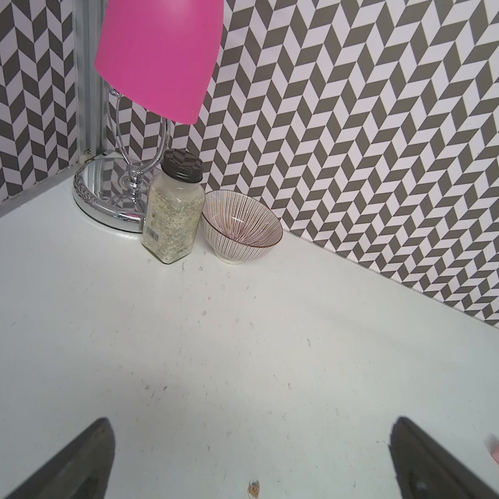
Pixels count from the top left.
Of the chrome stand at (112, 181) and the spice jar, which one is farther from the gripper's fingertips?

chrome stand

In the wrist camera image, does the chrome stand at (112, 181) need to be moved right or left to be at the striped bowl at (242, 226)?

right

